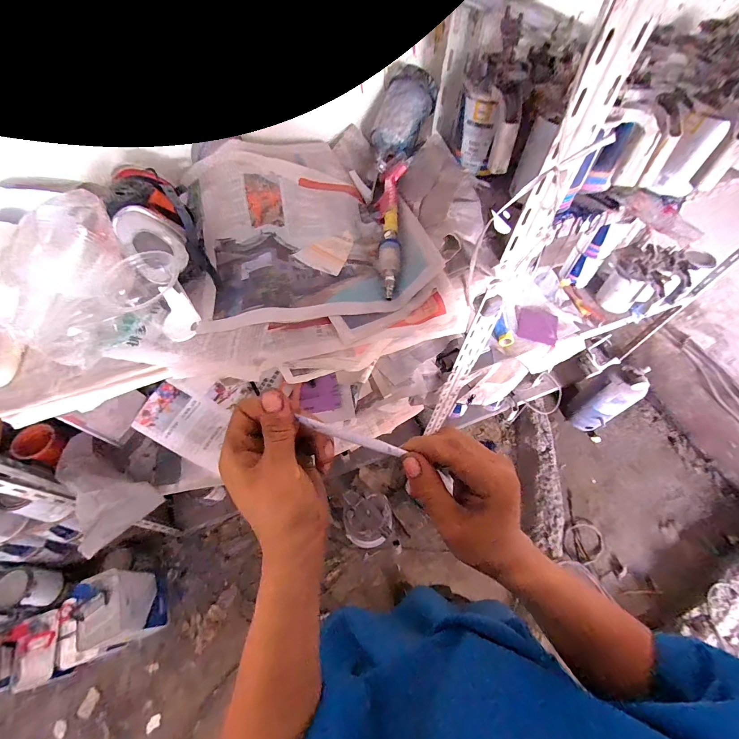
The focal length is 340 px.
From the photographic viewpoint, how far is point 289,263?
0.510 meters

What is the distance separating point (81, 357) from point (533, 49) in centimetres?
83.0

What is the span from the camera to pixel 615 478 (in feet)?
4.926

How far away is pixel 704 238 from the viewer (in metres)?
1.163

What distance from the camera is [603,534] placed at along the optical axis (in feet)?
4.430

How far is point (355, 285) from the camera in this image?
522 millimetres

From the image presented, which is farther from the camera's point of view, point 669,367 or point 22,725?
point 669,367

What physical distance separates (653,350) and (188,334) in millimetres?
1860

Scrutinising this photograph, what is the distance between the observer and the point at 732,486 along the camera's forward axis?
54.07 inches

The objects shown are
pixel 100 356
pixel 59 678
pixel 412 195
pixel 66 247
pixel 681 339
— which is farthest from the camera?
pixel 681 339

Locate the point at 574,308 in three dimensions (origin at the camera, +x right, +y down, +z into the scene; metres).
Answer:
(0.709, -0.210, 1.169)

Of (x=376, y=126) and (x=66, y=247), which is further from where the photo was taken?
(x=376, y=126)

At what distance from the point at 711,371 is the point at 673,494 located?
0.533 m

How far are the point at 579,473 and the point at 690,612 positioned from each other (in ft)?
1.741

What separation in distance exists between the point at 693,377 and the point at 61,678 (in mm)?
2526

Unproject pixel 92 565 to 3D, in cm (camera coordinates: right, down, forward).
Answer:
(-96.4, 68.3, 117.7)

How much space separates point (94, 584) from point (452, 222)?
4.324 ft

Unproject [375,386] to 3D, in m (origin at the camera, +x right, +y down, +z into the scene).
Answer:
(0.016, 0.046, 0.905)

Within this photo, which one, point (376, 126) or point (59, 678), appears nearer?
point (376, 126)

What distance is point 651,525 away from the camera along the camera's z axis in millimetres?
1367

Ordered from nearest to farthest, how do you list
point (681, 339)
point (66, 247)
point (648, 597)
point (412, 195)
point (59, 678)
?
point (66, 247) < point (412, 195) < point (59, 678) < point (648, 597) < point (681, 339)

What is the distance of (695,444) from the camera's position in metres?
1.489

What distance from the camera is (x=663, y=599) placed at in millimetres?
1205
